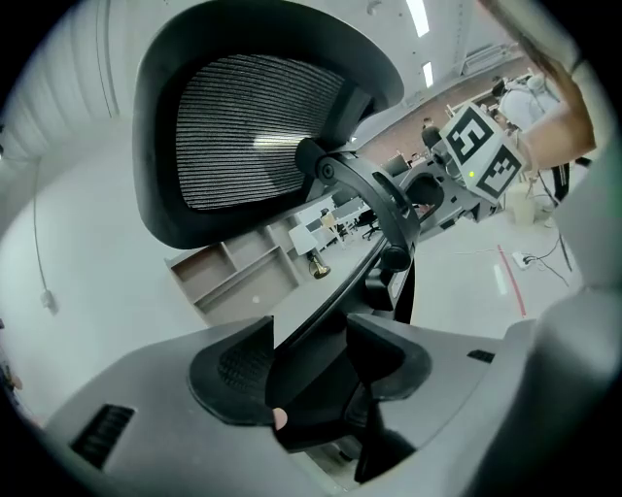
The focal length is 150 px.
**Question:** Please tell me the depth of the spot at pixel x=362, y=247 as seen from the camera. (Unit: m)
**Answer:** 3.07

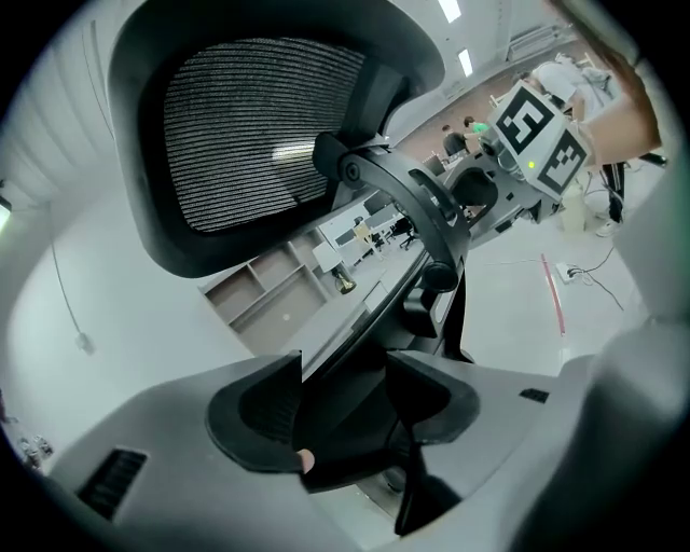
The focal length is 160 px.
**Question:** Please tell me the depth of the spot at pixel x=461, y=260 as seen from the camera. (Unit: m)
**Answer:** 0.13

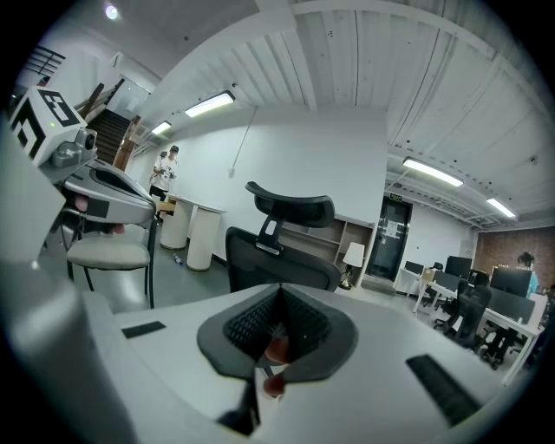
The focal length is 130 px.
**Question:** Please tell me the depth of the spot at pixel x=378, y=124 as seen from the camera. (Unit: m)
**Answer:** 1.16

